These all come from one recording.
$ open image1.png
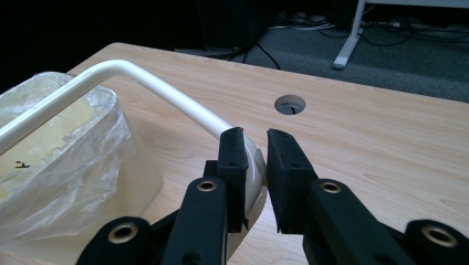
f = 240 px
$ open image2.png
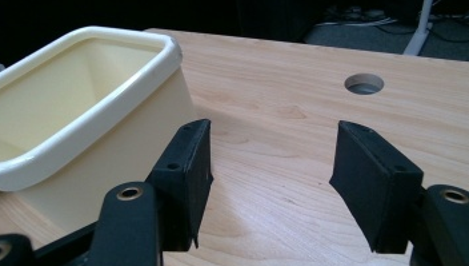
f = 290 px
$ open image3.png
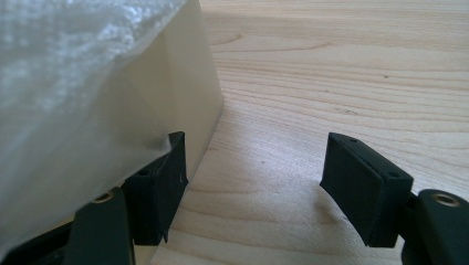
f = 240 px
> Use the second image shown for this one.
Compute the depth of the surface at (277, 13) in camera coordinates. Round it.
That's 156 cm.
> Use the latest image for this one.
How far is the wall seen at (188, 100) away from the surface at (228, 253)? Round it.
Close to 7 cm.
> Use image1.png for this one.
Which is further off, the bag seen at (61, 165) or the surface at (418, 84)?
Probably the surface at (418, 84).
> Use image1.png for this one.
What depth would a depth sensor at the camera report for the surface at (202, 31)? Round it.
That's 149 cm.
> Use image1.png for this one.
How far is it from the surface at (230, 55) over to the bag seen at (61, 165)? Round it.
It's about 163 cm.
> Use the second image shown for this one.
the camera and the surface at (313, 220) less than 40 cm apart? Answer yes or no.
Yes
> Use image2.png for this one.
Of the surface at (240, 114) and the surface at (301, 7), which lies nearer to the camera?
I'd say the surface at (240, 114).
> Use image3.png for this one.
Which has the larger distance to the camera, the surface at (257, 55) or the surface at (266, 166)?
The surface at (257, 55) is further.
